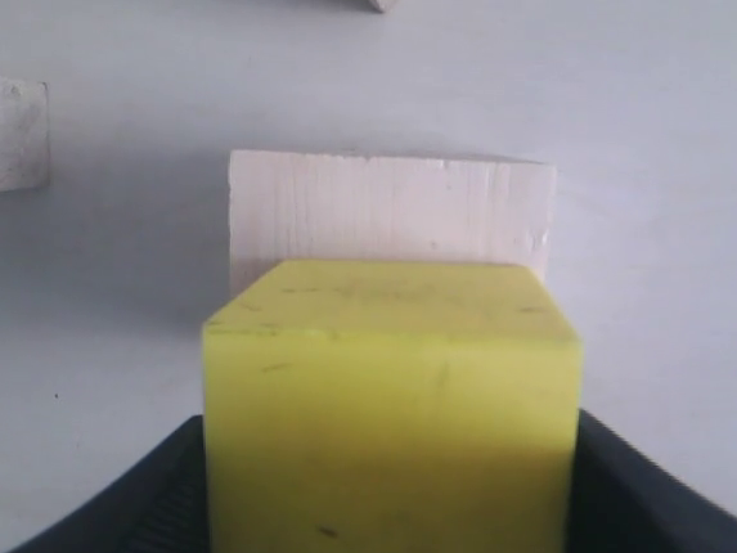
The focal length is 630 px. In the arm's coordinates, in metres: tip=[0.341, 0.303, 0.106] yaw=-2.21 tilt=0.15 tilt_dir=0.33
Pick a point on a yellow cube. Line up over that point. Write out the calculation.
Yellow cube: at (394, 400)
Where the gripper would land: (387, 461)
Error right in the picture ≈ 0.002 m
Error up in the picture ≈ 0.023 m
Picture right, in the arm's axes = (cos(yaw), sin(yaw)) = (cos(-2.21), sin(-2.21)) = (-0.597, -0.803)
Picture up, in the arm's axes = (-sin(yaw), cos(yaw)) = (0.803, -0.597)
Move = error right * picture right + error up * picture up = 0.002 * (-0.597, -0.803) + 0.023 * (0.803, -0.597) = (0.017, -0.015) m
Target = tip + move = (0.341, 0.303) + (0.017, -0.015) = (0.358, 0.288) m
Distance to move = sqrt(0.017^2 + (-0.015)^2) = 0.023 m
Lined up to begin with (within 0.02 m)? 0.023 >= 0.02, so no
